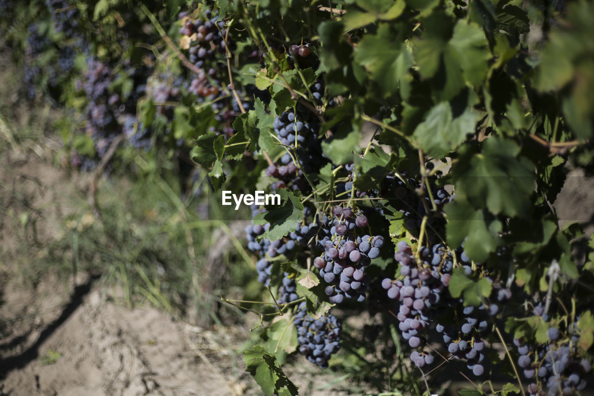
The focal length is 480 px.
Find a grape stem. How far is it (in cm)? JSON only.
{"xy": [229, 69], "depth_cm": 89.5}
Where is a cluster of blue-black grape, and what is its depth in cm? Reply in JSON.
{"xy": [472, 321], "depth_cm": 70.0}
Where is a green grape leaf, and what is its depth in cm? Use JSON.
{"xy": [496, 178], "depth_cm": 55.3}
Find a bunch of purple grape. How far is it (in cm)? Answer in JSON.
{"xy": [420, 292], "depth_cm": 65.3}
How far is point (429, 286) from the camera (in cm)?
66.6
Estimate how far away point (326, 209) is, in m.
0.74
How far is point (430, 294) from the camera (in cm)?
66.0
